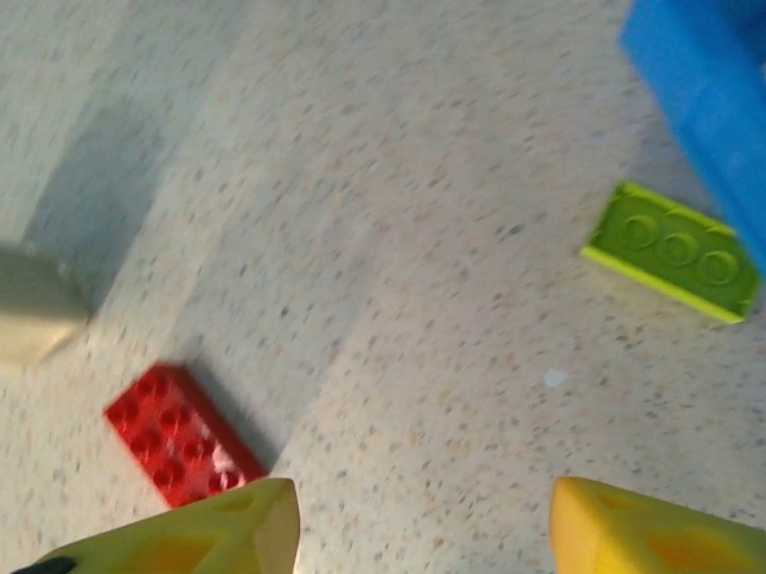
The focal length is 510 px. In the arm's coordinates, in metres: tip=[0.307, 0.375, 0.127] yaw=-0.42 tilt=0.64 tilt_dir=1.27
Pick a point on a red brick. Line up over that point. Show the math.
Red brick: pixel (183, 436)
Spot straight below the gripper: (447, 450)
Error right in the picture ≈ -0.104 m
Error up in the picture ≈ 0.006 m
Picture right, in the arm's axes = (cos(yaw), sin(yaw)) = (cos(-0.42), sin(-0.42)) = (0.913, -0.408)
Picture up, in the arm's axes = (-sin(yaw), cos(yaw)) = (0.408, 0.913)
Move = error right * picture right + error up * picture up = -0.104 * (0.913, -0.408) + 0.006 * (0.408, 0.913) = (-0.093, 0.048) m
New position = tip + move = (0.307, 0.375) + (-0.093, 0.048) = (0.214, 0.423) m
Distance to move = sqrt((-0.093)^2 + 0.048^2) = 0.105 m
Already lined up (within 0.02 m)? 0.105 >= 0.02, so no
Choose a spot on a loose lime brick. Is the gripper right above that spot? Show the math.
Loose lime brick: pixel (672, 250)
Spot straight below the gripper: (447, 450)
Error right in the picture ≈ 0.089 m
Error up in the picture ≈ 0.076 m
Picture right, in the arm's axes = (cos(yaw), sin(yaw)) = (cos(-0.42), sin(-0.42)) = (0.913, -0.408)
Picture up, in the arm's axes = (-sin(yaw), cos(yaw)) = (0.408, 0.913)
Move = error right * picture right + error up * picture up = 0.089 * (0.913, -0.408) + 0.076 * (0.408, 0.913) = (0.112, 0.033) m
New position = tip + move = (0.307, 0.375) + (0.112, 0.033) = (0.419, 0.408) m
Distance to move = sqrt(0.112^2 + 0.033^2) = 0.117 m
Lined up (within 0.02 m)? 0.117 >= 0.02, so no
